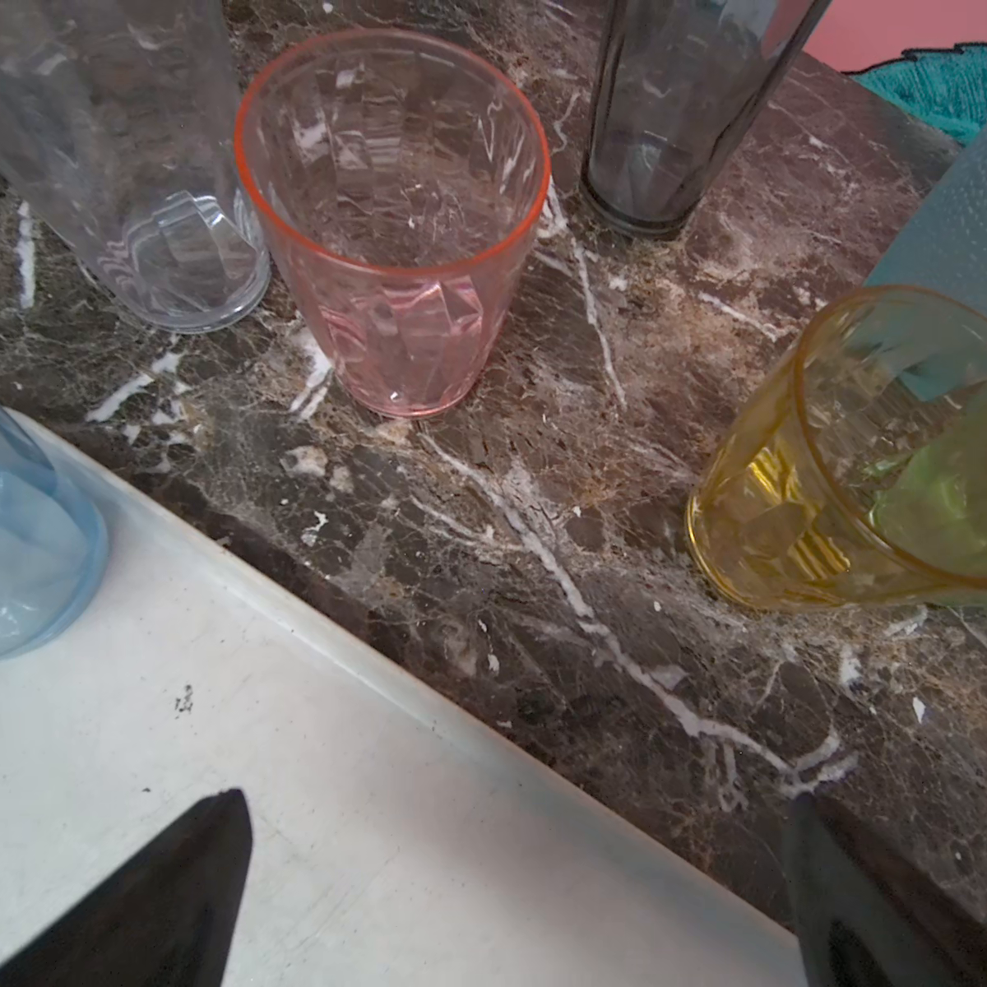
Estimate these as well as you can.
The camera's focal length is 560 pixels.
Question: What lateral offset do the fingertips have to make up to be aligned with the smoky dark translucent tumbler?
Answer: 7.0 cm to the right

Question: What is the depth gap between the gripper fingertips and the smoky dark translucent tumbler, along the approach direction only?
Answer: 19.0 cm

